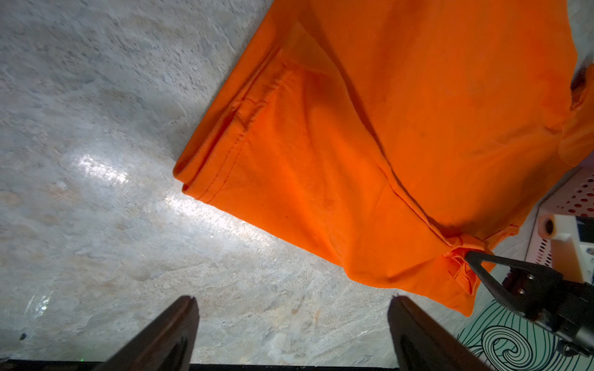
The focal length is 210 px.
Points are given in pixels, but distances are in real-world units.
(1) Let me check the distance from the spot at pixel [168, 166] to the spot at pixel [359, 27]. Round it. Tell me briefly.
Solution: roughly 6 inches
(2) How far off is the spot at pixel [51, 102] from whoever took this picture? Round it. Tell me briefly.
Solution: About 4 inches.
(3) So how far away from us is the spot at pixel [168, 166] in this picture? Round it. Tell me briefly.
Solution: The camera is 5 inches from the spot at pixel [168, 166].
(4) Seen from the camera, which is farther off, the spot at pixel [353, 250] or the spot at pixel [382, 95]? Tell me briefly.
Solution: The more distant is the spot at pixel [353, 250].
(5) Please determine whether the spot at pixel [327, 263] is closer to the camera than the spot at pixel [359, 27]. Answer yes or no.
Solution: no
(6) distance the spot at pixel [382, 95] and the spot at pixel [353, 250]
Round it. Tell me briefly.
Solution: roughly 6 inches
